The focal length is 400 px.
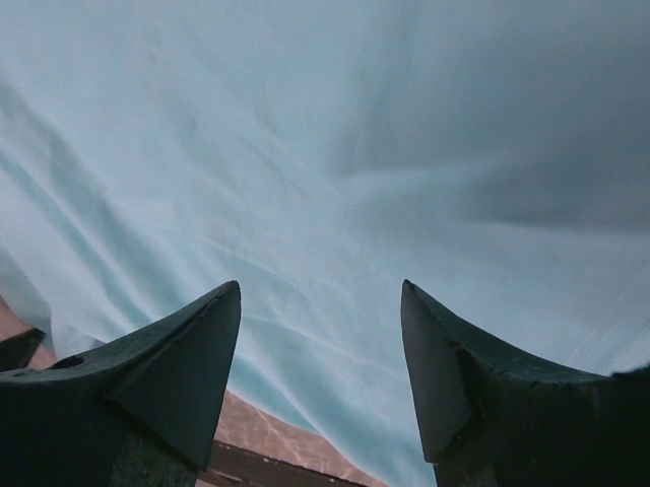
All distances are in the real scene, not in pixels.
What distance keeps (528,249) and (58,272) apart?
376 millimetres

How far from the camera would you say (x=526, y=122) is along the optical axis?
137mm

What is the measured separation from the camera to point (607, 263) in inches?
6.06

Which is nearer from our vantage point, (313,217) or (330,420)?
(313,217)

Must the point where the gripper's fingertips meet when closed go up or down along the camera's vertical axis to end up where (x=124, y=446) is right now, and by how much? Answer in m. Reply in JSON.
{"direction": "down", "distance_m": 0.017}

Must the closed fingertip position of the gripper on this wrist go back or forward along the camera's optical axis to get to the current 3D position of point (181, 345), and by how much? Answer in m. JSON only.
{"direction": "back", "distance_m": 0.057}

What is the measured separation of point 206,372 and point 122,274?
9.30 inches

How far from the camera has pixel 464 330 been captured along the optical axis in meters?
0.096

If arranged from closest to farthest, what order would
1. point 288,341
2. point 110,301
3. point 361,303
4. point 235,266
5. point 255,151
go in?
point 255,151 < point 361,303 < point 235,266 < point 288,341 < point 110,301

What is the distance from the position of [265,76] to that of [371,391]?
0.205 m

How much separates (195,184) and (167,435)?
15.6 centimetres

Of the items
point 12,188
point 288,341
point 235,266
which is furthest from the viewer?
point 12,188

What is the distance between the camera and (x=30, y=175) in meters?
0.273

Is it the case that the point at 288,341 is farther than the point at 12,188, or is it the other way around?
the point at 12,188

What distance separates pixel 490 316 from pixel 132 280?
25.8cm

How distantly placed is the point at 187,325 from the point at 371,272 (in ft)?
0.392

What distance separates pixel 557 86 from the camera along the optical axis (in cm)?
12.7

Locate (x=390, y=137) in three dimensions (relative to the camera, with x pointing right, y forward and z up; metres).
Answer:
(0.023, 0.159, 0.041)

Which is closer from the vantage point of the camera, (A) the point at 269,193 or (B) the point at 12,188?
(A) the point at 269,193

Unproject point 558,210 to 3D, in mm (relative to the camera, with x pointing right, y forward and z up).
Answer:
(85, 150, 12)

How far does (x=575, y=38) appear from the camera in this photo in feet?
0.387

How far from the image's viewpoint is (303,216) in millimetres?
201

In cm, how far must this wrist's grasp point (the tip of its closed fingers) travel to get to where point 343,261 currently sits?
6.1

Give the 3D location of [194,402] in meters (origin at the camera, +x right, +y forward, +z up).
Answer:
(-0.035, 0.101, -0.041)

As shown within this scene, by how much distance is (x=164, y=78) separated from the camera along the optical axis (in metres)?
0.185

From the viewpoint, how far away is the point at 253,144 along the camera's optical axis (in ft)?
0.615

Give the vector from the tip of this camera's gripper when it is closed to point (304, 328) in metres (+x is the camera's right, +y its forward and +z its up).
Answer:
(-0.013, 0.107, -0.037)
